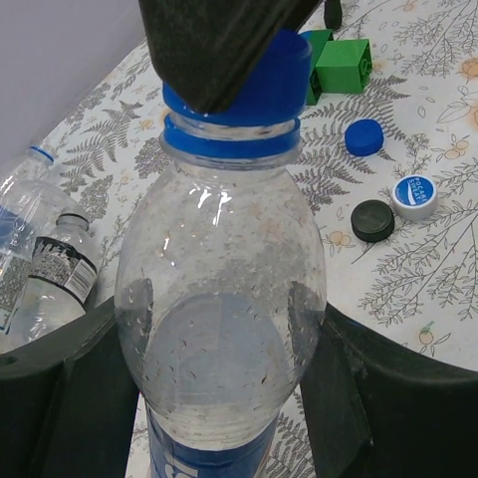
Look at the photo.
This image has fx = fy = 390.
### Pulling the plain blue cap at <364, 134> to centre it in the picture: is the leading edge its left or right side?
Left.

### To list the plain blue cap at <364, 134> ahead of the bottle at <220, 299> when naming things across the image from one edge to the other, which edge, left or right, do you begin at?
Right.

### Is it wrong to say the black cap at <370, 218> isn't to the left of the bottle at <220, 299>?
No.

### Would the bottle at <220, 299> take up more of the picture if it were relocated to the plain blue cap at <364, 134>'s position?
No.

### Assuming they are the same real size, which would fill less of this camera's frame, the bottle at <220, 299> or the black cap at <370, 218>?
The black cap.

